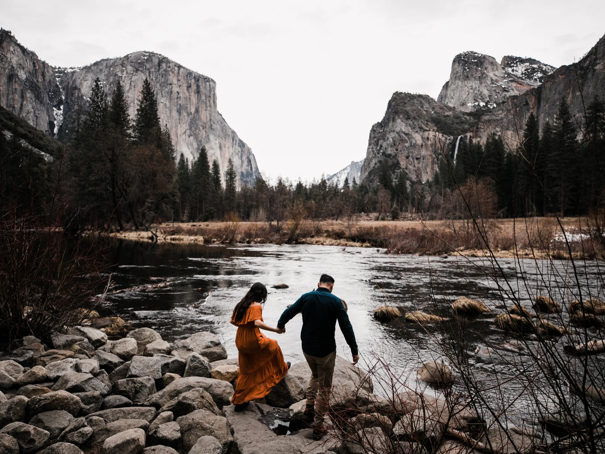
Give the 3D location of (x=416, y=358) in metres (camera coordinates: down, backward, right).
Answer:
(2.75, -8.07, 2.39)

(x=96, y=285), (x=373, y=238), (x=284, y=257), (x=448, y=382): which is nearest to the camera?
(x=448, y=382)

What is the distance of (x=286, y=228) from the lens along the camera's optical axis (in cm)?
4168

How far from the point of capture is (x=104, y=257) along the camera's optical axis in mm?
7663

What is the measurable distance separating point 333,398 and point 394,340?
4.73m

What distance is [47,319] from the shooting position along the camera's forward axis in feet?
22.6

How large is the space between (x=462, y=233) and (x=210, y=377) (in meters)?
29.0

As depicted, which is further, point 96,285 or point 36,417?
point 96,285

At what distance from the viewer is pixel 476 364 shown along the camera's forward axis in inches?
289

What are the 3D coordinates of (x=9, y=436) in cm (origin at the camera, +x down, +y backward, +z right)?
(206, -377, -288)

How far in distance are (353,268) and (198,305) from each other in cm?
1117

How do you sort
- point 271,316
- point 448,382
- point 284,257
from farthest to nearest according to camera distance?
point 284,257
point 271,316
point 448,382

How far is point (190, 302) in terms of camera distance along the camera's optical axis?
1279 cm

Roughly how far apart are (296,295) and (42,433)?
10.5 meters

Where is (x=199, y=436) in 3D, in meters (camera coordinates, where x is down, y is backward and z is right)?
(2.38, -4.38, -1.17)

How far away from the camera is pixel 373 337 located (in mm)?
9584

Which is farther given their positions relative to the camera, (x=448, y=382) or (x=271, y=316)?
(x=271, y=316)

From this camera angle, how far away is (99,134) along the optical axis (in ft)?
150

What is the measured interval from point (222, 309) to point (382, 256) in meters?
17.6

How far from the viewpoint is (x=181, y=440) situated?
4.39 metres

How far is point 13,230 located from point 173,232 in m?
41.6

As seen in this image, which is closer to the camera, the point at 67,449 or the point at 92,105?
the point at 67,449

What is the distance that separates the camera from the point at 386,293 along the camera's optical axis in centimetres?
1400
